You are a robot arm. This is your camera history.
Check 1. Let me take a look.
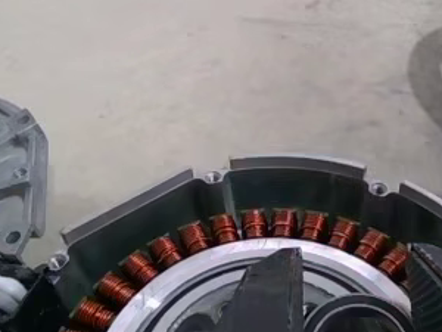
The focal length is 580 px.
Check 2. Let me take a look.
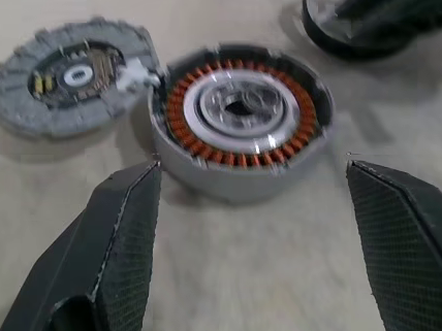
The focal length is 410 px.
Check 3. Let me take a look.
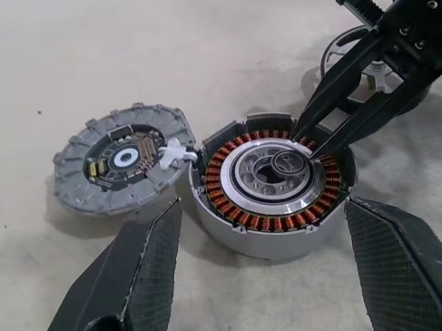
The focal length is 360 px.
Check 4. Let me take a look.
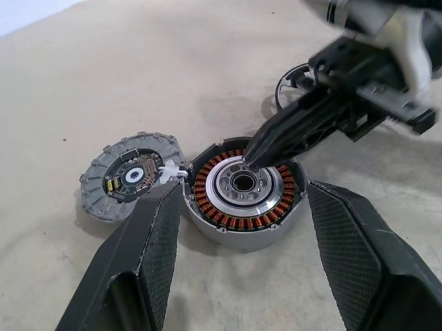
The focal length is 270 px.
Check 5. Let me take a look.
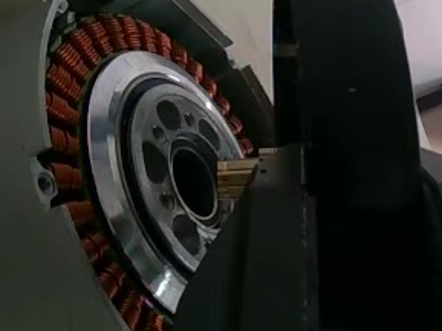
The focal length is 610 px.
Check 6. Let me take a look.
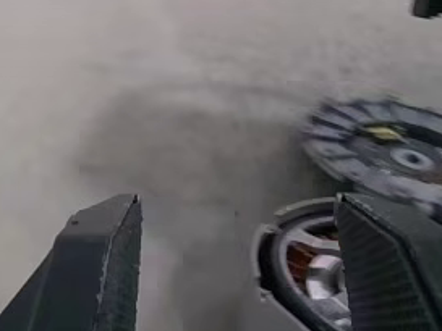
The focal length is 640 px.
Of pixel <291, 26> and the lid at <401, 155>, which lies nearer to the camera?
lid at <401, 155>

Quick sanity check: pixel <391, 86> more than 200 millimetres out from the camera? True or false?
True

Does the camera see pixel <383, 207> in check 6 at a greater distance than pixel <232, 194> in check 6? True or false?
False

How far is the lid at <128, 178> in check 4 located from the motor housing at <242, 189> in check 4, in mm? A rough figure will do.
96

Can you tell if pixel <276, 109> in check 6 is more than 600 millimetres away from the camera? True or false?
False

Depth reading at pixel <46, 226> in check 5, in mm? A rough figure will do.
96

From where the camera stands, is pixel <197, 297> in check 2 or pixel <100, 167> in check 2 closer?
pixel <197, 297> in check 2

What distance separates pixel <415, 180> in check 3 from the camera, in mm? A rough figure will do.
220

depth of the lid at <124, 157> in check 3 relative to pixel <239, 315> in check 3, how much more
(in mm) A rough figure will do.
58

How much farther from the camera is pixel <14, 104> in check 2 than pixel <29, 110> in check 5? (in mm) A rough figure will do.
105

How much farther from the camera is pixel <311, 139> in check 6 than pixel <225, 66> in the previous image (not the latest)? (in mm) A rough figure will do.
79

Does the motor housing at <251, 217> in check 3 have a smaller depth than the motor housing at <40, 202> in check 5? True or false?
False

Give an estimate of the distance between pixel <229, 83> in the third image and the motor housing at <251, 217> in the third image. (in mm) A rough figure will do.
161

